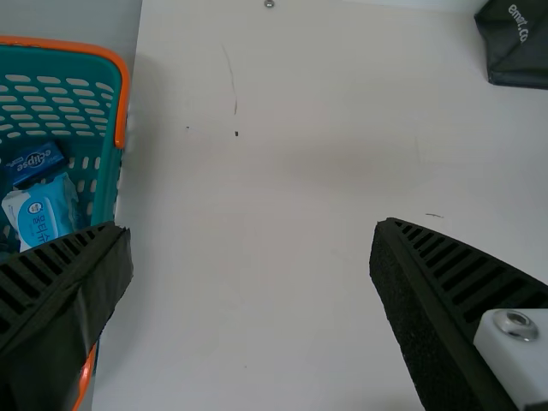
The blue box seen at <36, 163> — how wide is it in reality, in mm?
Just about 48 mm.
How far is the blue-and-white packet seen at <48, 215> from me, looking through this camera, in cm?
Roughly 43 cm.
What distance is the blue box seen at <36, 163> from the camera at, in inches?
The depth is 19 in.
